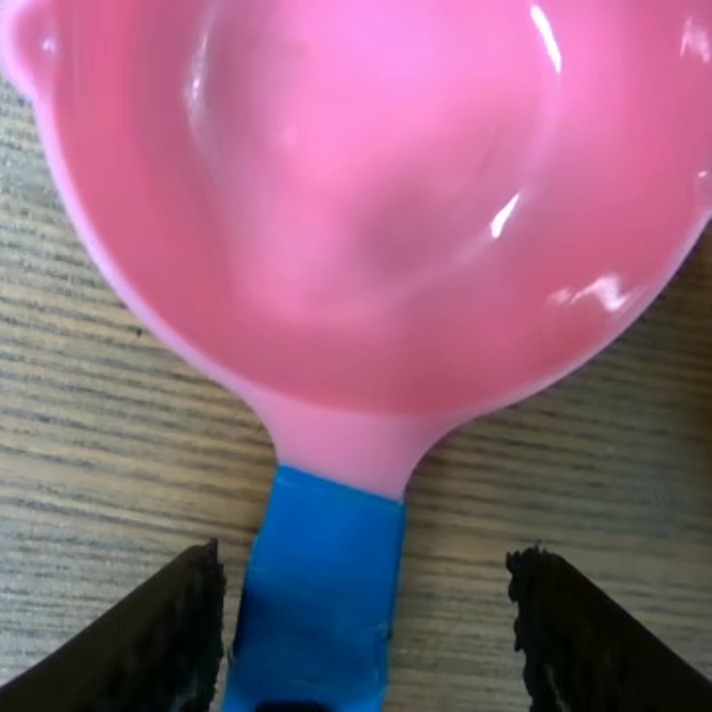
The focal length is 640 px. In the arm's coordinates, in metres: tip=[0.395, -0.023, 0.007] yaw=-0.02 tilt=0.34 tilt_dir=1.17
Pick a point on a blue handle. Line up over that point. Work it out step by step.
Blue handle: pixel (323, 574)
Where the gripper would land: (376, 585)
Offset right in the image ≈ -0.008 m
Offset up in the image ≈ 0.007 m
Image right, in the arm's axes = (cos(yaw), sin(yaw)) = (cos(-0.02), sin(-0.02)) = (1.000, -0.020)
Image up, in the arm's axes = (-sin(yaw), cos(yaw)) = (0.020, 1.000)
Move = offset right × image right + offset up × image up = -0.008 × (1.000, -0.020) + 0.007 × (0.020, 1.000) = (-0.008, 0.007) m
Goal = tip + move = (0.395, -0.023) + (-0.008, 0.007) = (0.387, -0.016) m
Distance to move = √((-0.008)² + 0.007²) = 0.011 m
Lined up already (within 0.02 m)? 0.011 < 0.02, so yes
